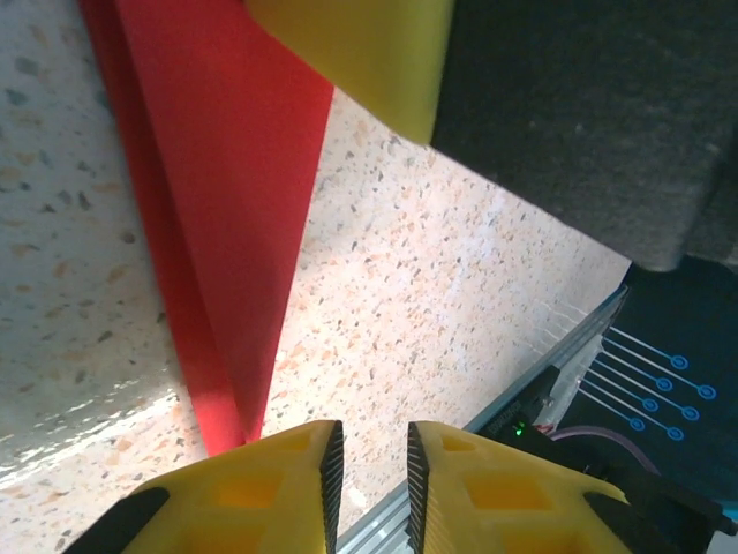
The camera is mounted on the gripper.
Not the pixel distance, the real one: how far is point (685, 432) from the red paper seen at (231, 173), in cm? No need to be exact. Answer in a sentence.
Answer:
The 3D distance between point (685, 432) and the red paper seen at (231, 173) comes to 68 cm.
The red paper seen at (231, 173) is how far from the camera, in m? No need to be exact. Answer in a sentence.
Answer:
In this image, the depth of the red paper seen at (231, 173) is roughly 0.08 m.
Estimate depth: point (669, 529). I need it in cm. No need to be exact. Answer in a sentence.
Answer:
Point (669, 529) sits 27 cm from the camera.
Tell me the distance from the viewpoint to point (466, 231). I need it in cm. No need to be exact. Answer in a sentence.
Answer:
Measured from the camera, point (466, 231) is 16 cm away.
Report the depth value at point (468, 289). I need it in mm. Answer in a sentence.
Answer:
Relative to the camera, point (468, 289) sits at a depth of 188 mm.
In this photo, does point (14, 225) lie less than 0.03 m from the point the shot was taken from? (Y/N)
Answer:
N
